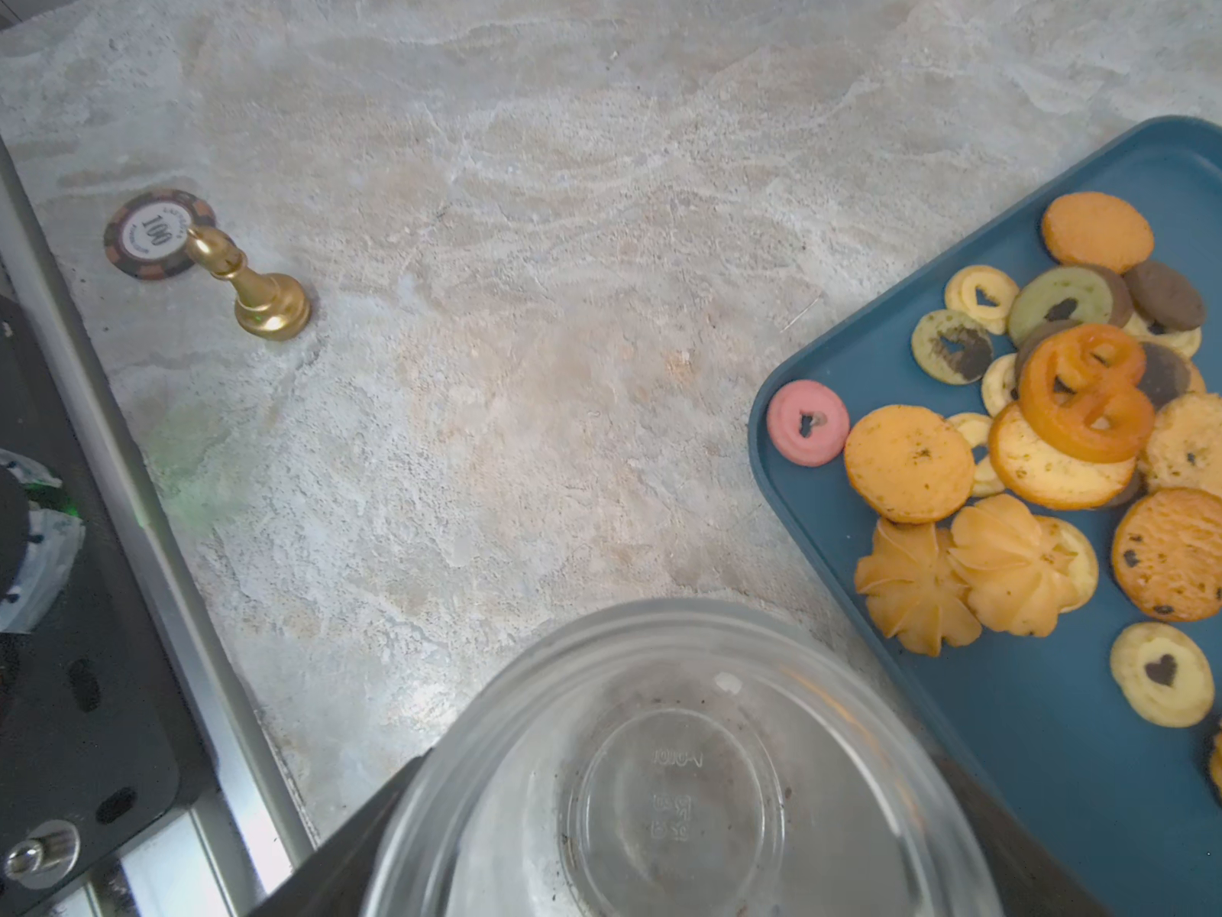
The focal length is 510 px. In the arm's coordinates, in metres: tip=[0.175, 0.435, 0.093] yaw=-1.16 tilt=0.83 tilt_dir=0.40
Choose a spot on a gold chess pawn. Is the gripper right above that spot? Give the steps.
Gold chess pawn: at (250, 292)
Where the gripper would land: (673, 745)
Error right in the picture ≈ -0.160 m
Error up in the picture ≈ 0.144 m
Picture right, in the arm's axes = (cos(yaw), sin(yaw)) = (cos(-1.16), sin(-1.16)) = (0.399, -0.917)
Picture up, in the arm's axes = (-sin(yaw), cos(yaw)) = (0.917, 0.399)
Move = error right × picture right + error up × picture up = -0.160 × (0.399, -0.917) + 0.144 × (0.917, 0.399) = (0.068, 0.204) m
Goal = tip + move = (0.175, 0.435) + (0.068, 0.204) = (0.243, 0.639) m
Distance to move = √(0.068² + 0.204²) = 0.215 m
Lined up (within 0.02 m)? 0.215 ≥ 0.02, so no
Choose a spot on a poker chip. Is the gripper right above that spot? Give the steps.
Poker chip: at (159, 234)
Where the gripper would land: (673, 745)
Error right in the picture ≈ -0.218 m
Error up in the picture ≈ 0.180 m
Picture right, in the arm's axes = (cos(yaw), sin(yaw)) = (cos(-1.16), sin(-1.16)) = (0.399, -0.917)
Picture up, in the arm's axes = (-sin(yaw), cos(yaw)) = (0.917, 0.399)
Move = error right × picture right + error up × picture up = -0.218 × (0.399, -0.917) + 0.180 × (0.917, 0.399) = (0.078, 0.272) m
Goal = tip + move = (0.175, 0.435) + (0.078, 0.272) = (0.253, 0.707) m
Distance to move = √(0.078² + 0.272²) = 0.283 m
Lined up (within 0.02 m)? 0.283 ≥ 0.02, so no
